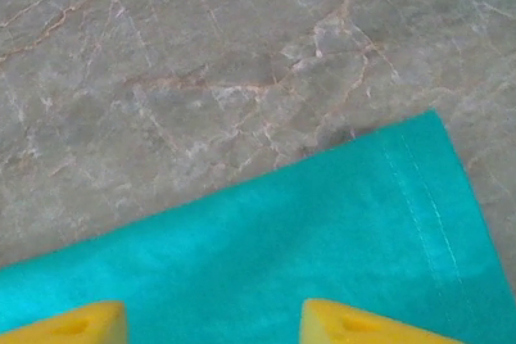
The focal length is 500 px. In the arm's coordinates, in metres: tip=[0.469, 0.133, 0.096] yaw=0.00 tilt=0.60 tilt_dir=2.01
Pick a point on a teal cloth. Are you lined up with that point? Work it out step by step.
Teal cloth: pixel (370, 225)
Where the gripper would land if lowered vertically: (276, 261)
Error right in the image ≈ 0.029 m
Error up in the image ≈ 0.012 m
Image right, in the arm's axes = (cos(yaw), sin(yaw)) = (cos(0.00), sin(0.00)) = (1.000, 0.000)
Image up, in the arm's axes = (-sin(yaw), cos(yaw)) = (0.000, 1.000)
Move = error right × image right + error up × image up = 0.029 × (1.000, 0.000) + 0.012 × (0.000, 1.000) = (0.029, 0.012) m
Target = tip + move = (0.469, 0.133) + (0.029, 0.012) = (0.498, 0.145) m
Distance to move = √(0.029² + 0.012²) = 0.031 m
Lined up (within 0.02 m)? 0.031 ≥ 0.02, so no
